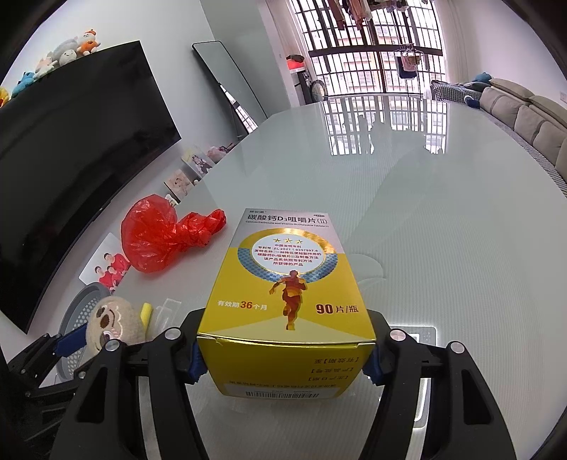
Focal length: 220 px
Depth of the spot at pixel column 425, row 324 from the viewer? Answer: 6 in
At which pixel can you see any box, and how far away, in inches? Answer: column 289, row 295, 4 in
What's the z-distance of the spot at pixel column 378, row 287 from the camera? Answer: 7 in
